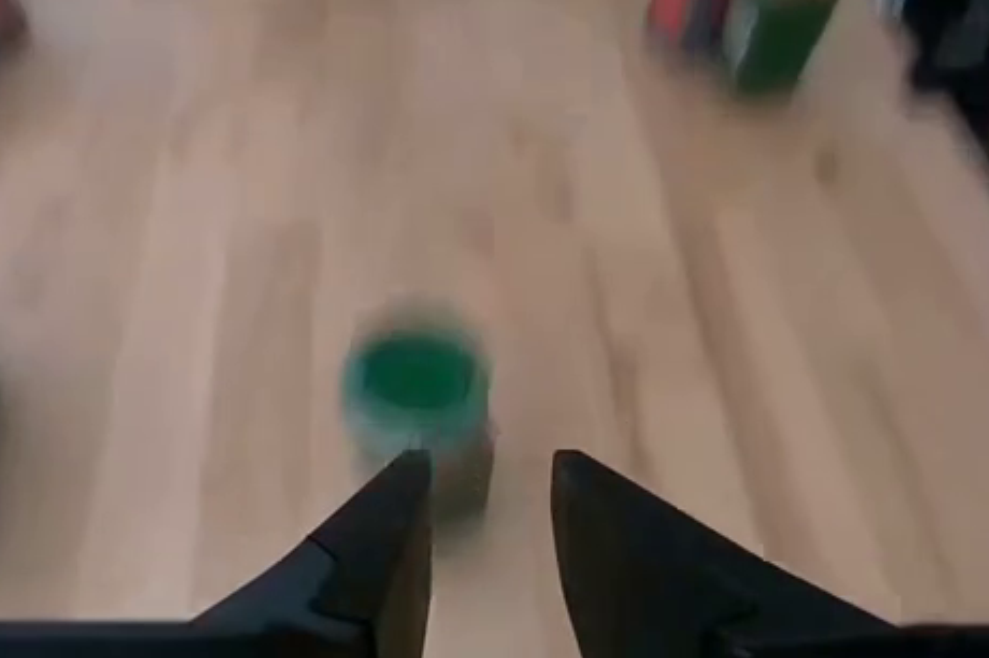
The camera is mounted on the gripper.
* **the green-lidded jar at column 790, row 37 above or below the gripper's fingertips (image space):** Above
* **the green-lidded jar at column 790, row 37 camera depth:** 376 mm
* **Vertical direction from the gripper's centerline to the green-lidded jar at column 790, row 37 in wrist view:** Up
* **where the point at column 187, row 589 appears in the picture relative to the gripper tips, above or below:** Below
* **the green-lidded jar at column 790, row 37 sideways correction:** 187 mm right
